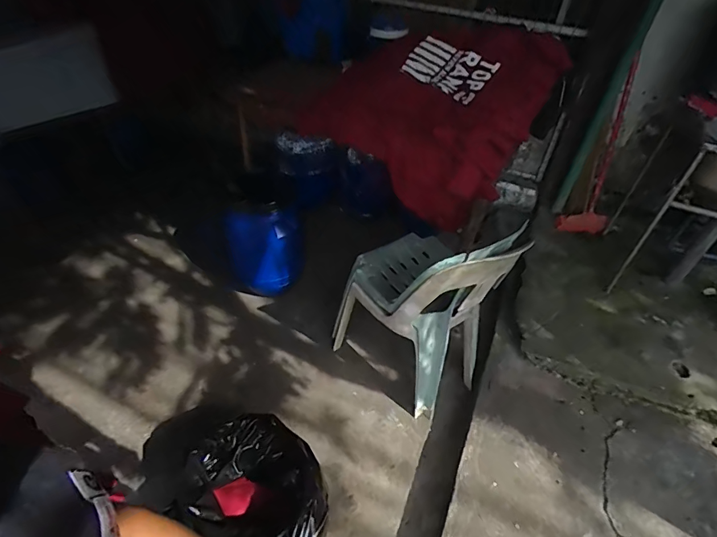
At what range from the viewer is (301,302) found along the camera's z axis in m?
1.770

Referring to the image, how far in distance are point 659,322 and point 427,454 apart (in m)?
0.993

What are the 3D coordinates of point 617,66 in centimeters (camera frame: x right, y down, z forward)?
(100.6, -78.4, 162.5)

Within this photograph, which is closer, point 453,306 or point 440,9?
point 453,306

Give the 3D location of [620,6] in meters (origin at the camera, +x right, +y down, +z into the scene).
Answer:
(0.962, -0.962, 1.534)

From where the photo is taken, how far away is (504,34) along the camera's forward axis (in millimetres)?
1561

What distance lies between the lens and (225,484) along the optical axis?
111.3 centimetres

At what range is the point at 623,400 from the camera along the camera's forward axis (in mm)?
1420

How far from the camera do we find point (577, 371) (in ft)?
4.858

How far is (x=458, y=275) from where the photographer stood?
1083 mm

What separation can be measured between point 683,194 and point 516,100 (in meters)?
0.699

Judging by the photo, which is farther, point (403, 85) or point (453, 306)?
point (403, 85)

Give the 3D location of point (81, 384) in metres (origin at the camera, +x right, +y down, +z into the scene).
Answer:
(-0.993, 0.416, 1.499)

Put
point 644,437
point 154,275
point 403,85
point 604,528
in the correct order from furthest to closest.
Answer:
point 154,275, point 403,85, point 644,437, point 604,528

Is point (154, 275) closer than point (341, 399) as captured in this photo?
No

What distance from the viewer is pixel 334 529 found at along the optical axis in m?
1.243

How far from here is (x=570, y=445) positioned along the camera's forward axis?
133.6 centimetres

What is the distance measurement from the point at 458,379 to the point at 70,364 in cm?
142.4

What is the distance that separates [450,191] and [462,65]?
0.455 m

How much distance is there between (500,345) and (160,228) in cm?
167.0

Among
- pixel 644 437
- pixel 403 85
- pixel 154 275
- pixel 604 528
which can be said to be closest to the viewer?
pixel 604 528

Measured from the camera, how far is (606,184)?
2.007 metres

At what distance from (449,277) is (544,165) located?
1.308 metres
